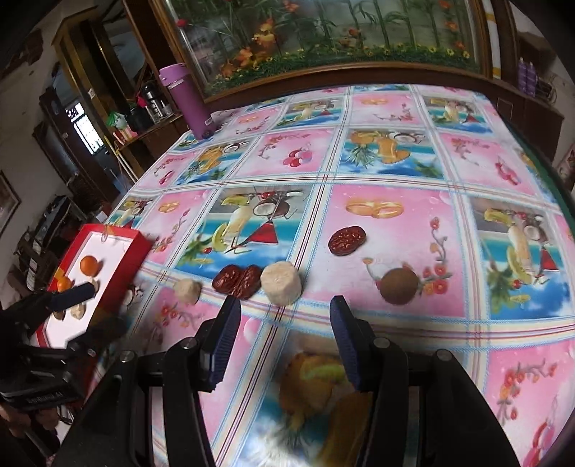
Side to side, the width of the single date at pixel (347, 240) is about 2.0cm.
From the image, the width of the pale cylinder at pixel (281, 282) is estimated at 2.5cm.
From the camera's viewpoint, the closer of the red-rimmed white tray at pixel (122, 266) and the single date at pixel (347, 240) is the single date.
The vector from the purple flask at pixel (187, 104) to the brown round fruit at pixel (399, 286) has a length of 53.0cm.
